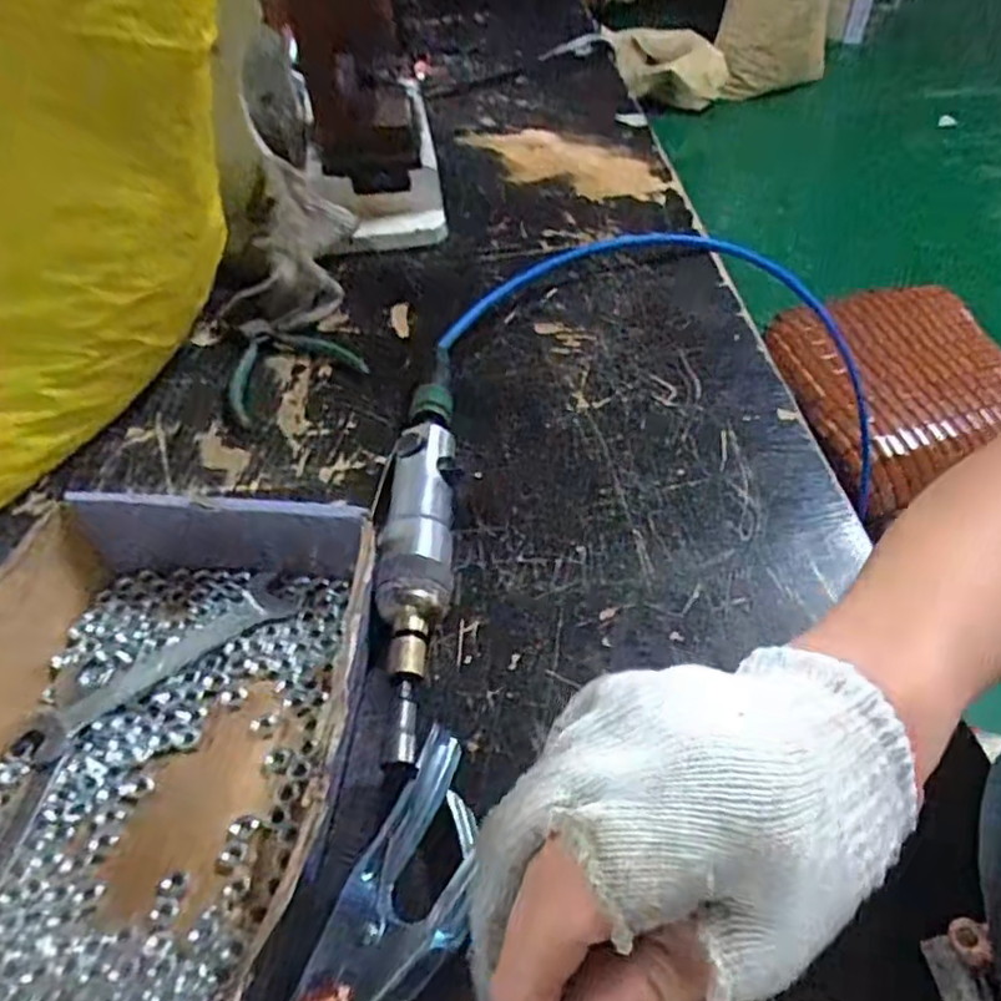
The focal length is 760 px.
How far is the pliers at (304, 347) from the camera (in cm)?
56.9
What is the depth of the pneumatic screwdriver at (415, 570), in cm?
45.3
